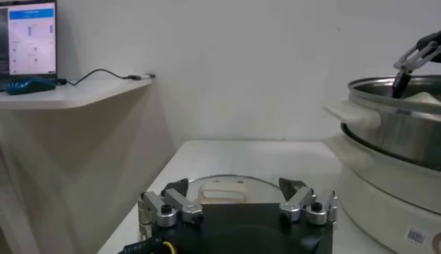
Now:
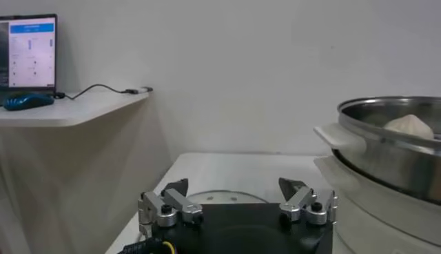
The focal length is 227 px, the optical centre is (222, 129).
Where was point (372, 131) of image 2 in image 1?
[386, 104]
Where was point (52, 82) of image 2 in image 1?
[53, 69]
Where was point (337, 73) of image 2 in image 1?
[344, 57]
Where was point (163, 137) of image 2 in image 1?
[166, 124]
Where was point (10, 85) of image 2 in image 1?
[11, 72]
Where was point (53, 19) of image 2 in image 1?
[53, 4]
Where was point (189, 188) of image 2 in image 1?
[194, 173]
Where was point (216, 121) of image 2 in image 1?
[219, 108]
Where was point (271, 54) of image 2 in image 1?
[276, 38]
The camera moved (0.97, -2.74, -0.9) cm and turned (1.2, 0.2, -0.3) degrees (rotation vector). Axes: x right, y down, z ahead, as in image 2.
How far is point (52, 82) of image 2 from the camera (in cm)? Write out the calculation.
Same point in image 1: (53, 69)
Lens distortion: small
With the camera's turn undone = (53, 69) rotated by (-1.2, -0.2, 0.3) degrees = (53, 73)
Shift in y = 73 − 82 = -9 px, too small to triangulate
Depth ≈ 72.2 cm
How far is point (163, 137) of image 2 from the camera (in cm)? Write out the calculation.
Same point in image 1: (166, 124)
Lens distortion: small
With the camera's turn undone = (166, 124) rotated by (-1.2, -0.2, 0.3) degrees = (165, 128)
Shift in y = 128 − 137 = -9 px, too small to triangulate
Depth ≈ 78.6 cm
